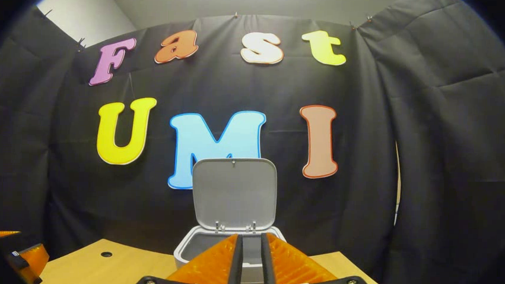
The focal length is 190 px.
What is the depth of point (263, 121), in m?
0.636
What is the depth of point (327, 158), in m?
0.657
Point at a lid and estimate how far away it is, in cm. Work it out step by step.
Pixel: (232, 182)
Edge pixels: (193, 194), (276, 194)
Span in pixels = 276 - 193 = 83 px
True span ~ 19.0 cm
Depth = focal length * true span / span in pixels = 190 * 19.0 / 83 = 43.5 cm
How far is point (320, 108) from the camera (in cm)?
65.9
